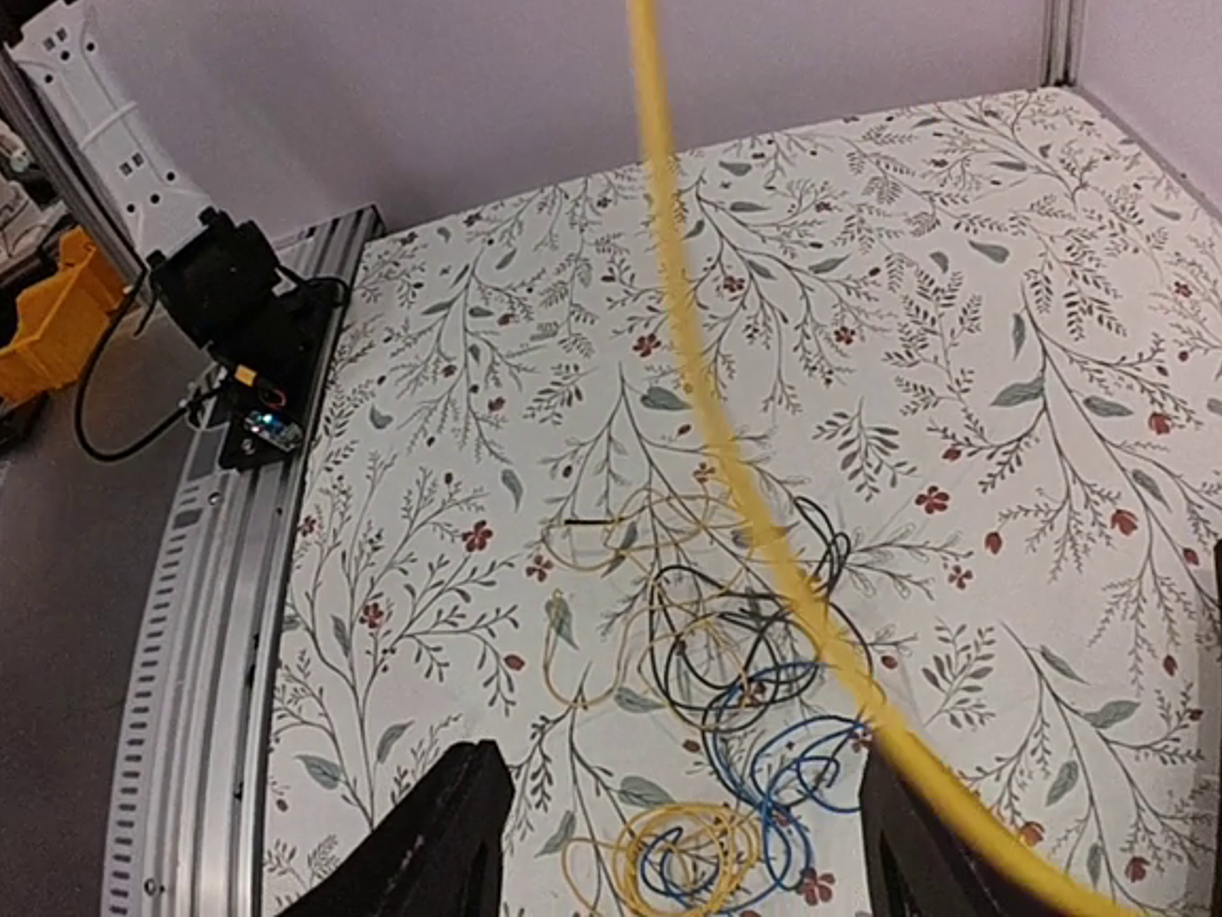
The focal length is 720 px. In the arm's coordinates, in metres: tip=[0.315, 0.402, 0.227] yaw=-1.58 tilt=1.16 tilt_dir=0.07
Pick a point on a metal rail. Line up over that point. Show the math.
Metal rail: pixel (185, 822)
Where the gripper would land: (771, 870)
Error right in the picture ≈ -0.324 m
Error up in the picture ≈ -0.002 m
Picture right, in the arm's axes = (cos(yaw), sin(yaw)) = (cos(-1.58), sin(-1.58)) = (-0.009, -1.000)
Picture up, in the arm's axes = (-sin(yaw), cos(yaw)) = (1.000, -0.009)
Move = error right × picture right + error up × picture up = -0.324 × (-0.009, -1.000) + (-0.002) × (1.000, -0.009) = (0.001, 0.324) m
New position = tip + move = (0.315, 0.402) + (0.001, 0.324) = (0.316, 0.726) m
Distance to move = √(0.001² + 0.324²) = 0.324 m
Lined up before moving (within 0.02 m)? 0.324 ≥ 0.02, so no
